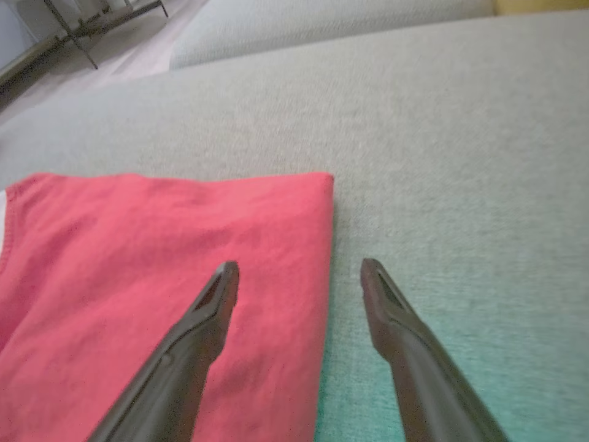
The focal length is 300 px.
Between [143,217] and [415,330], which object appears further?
[143,217]

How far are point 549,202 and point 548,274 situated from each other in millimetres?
39

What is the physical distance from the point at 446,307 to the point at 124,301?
132mm

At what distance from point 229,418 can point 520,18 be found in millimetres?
377

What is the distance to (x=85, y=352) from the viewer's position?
0.114 meters

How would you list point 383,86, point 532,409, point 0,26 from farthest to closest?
point 0,26, point 383,86, point 532,409

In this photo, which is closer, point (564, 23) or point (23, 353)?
point (23, 353)

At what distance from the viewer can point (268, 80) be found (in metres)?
0.284

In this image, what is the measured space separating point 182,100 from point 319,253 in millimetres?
246

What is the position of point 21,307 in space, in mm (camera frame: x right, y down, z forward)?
(-137, 43, 144)

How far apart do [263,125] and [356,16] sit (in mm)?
348

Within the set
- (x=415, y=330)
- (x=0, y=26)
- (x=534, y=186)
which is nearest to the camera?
(x=415, y=330)

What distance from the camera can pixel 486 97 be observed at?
0.639 feet

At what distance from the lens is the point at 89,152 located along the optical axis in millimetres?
280

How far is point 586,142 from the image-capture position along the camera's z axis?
156 mm

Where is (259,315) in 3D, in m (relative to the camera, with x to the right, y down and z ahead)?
(-0.013, 0.036, 0.113)

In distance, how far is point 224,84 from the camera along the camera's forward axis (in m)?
0.303

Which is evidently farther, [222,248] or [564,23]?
[564,23]

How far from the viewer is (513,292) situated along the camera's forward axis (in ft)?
0.393

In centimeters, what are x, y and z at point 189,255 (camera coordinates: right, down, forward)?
(-4.5, 1.5, 12.7)

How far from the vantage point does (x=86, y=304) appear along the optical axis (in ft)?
0.397

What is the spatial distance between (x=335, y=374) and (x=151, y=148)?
0.744 ft

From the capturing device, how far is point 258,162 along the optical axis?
0.204 m
